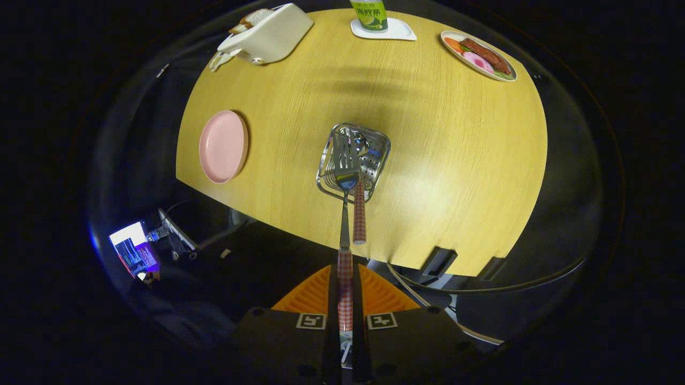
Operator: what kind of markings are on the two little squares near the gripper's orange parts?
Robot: they have black and white blocky patterns, like printed tracking markers.
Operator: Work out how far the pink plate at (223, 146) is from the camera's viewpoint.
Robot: 0.362 m
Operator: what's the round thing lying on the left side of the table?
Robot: it's an empty pink plate.
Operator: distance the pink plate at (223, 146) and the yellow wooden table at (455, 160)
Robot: 0.526 m
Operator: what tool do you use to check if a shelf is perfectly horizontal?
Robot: a spirit level
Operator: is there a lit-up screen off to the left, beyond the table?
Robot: yes, there is
